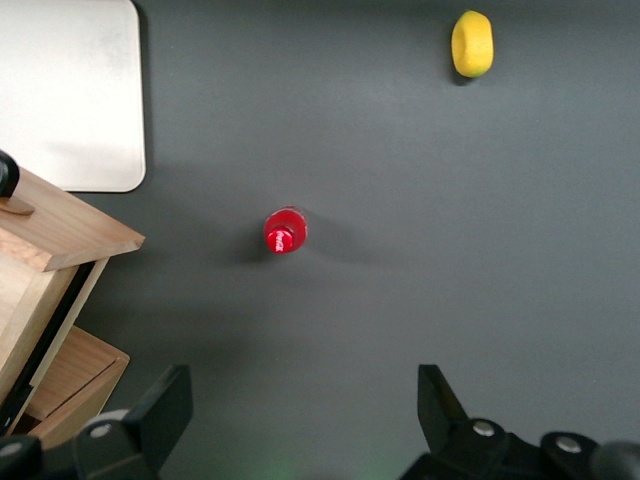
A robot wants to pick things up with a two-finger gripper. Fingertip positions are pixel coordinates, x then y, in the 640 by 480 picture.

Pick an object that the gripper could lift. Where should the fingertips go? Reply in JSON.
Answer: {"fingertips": [[278, 267], [289, 206]]}

